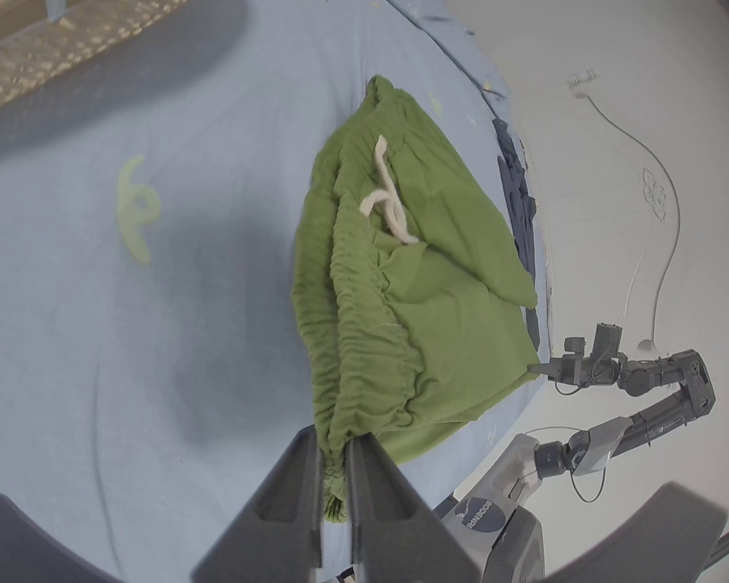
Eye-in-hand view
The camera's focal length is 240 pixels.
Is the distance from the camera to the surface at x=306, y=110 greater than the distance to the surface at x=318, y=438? yep
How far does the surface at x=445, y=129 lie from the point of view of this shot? 0.327 m
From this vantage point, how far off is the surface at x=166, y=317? 0.086 m
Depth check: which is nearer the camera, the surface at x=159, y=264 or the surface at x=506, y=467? the surface at x=159, y=264
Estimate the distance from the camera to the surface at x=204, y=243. 0.101 m
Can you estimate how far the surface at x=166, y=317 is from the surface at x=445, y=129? 0.410 m
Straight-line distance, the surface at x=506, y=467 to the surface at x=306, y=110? 0.647 m
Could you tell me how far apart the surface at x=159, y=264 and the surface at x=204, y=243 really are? 0.024 m
